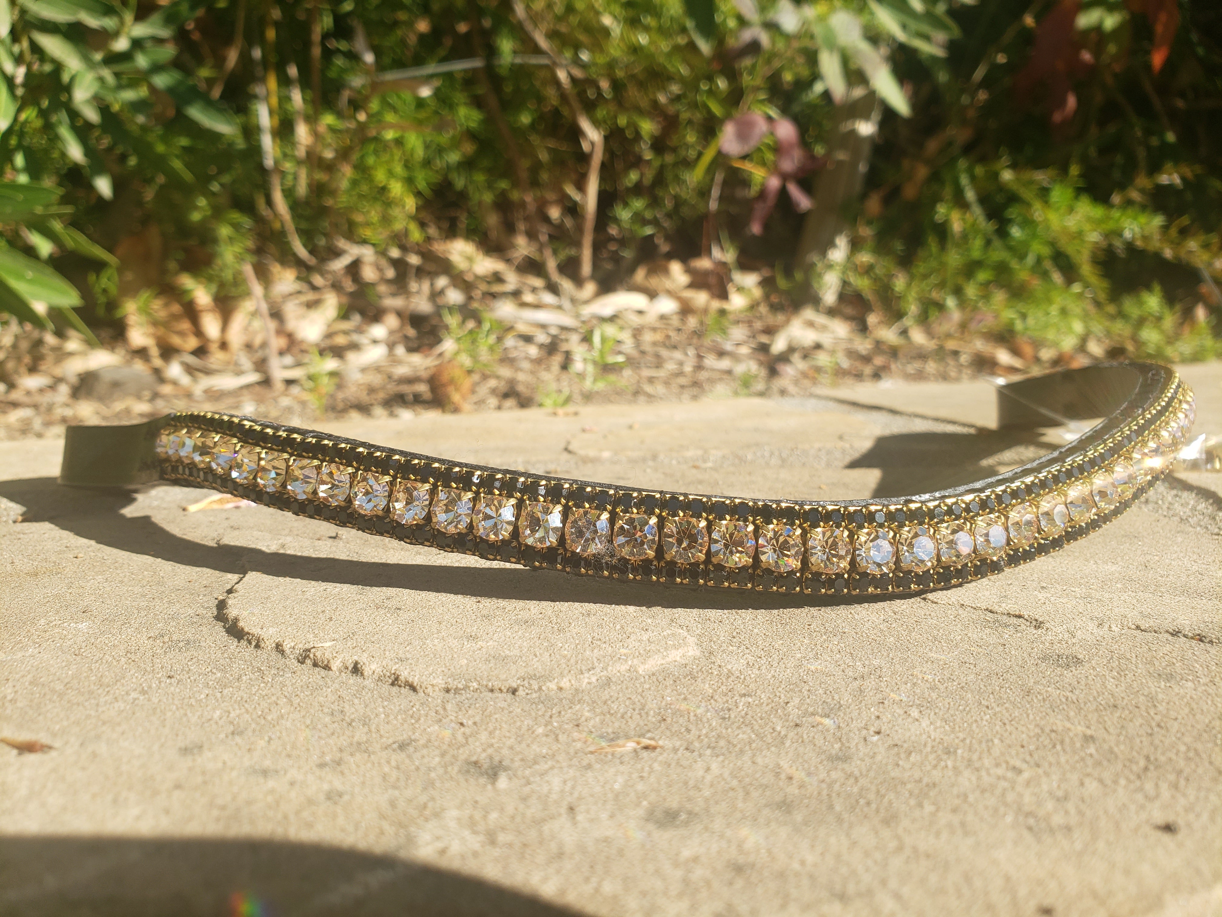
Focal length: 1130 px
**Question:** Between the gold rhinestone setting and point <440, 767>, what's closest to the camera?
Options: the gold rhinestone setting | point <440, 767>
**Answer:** point <440, 767>

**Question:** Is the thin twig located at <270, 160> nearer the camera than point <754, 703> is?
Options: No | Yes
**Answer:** No

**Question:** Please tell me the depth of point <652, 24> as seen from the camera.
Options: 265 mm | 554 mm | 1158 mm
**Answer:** 554 mm

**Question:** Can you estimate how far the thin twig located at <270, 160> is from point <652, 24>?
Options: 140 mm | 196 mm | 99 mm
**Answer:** 196 mm

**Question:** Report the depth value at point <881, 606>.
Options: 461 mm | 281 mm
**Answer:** 281 mm

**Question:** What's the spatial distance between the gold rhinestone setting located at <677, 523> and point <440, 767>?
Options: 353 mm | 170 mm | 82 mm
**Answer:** 82 mm

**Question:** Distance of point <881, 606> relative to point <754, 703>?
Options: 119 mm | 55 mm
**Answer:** 55 mm

